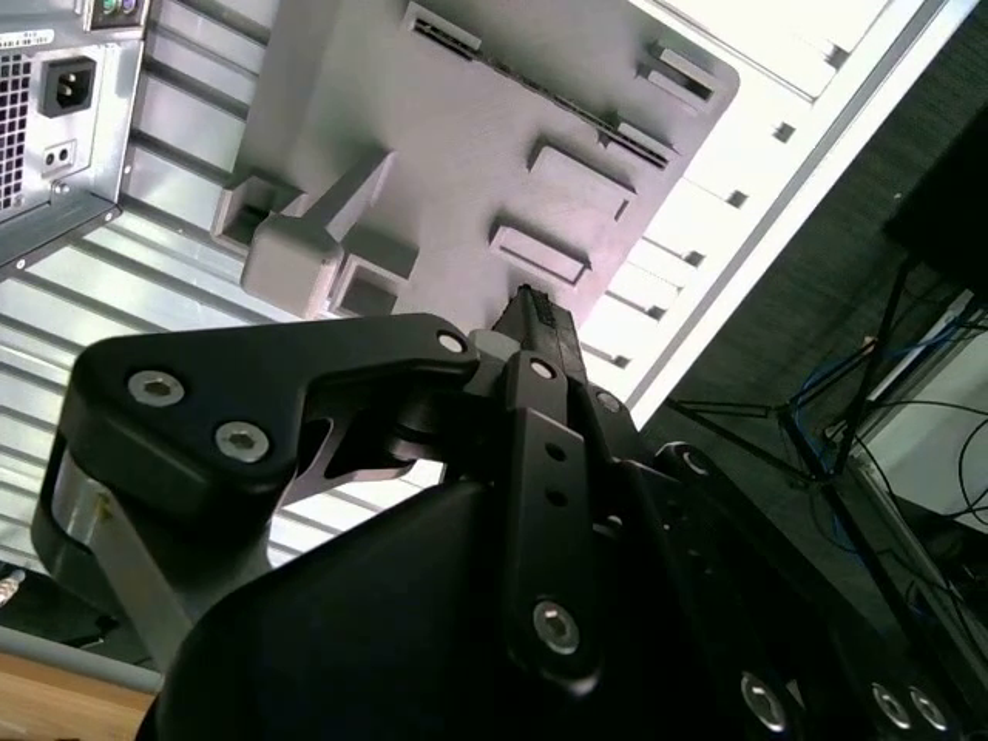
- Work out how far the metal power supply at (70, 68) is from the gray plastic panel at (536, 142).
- They're about 221 mm apart.
